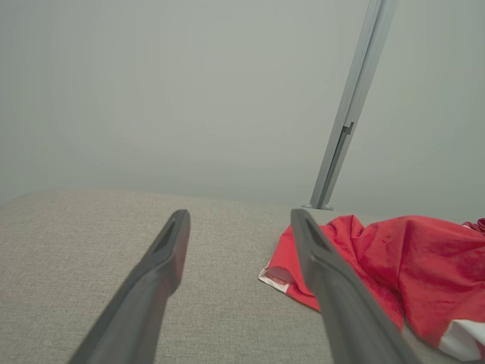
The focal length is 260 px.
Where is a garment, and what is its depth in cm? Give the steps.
Pixel: (445, 275)
Edge pixels: (426, 341), (459, 225)
Apparent size = √((459 − 426)² + (341 − 225)²) = 121 px
Actual size ≈ 11.6 cm
Distance from the camera = focal length × actual size / apparent size = 260 × 11.6 / 121 = 24.9 cm
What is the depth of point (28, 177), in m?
0.691
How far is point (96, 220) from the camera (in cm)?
34.3
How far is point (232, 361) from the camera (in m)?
0.197
